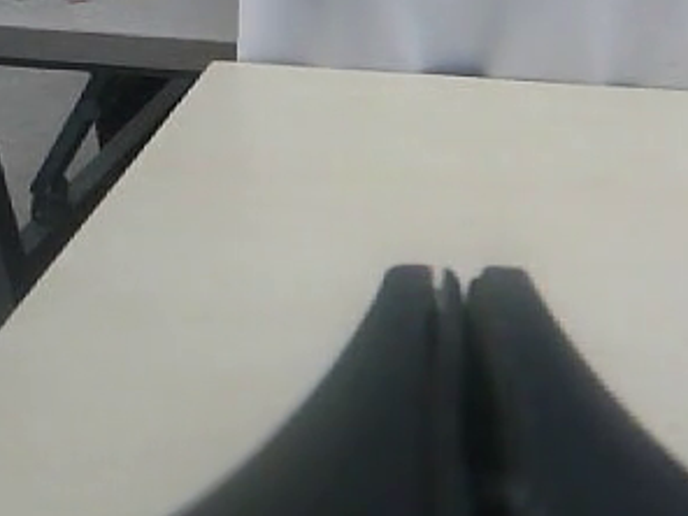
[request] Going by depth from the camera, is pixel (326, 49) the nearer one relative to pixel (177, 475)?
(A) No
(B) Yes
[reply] (A) No
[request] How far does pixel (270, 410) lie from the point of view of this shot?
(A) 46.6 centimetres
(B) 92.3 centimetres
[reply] (A) 46.6 centimetres
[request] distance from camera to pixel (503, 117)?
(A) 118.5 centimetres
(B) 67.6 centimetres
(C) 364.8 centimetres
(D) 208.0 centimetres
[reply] (B) 67.6 centimetres
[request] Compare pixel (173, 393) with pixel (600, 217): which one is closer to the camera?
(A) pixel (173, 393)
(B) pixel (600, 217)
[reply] (A) pixel (173, 393)
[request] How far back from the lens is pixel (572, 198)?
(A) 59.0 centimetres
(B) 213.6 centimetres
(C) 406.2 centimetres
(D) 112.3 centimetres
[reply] (A) 59.0 centimetres
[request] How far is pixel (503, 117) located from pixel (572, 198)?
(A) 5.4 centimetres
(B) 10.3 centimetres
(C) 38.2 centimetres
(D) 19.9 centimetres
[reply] (B) 10.3 centimetres
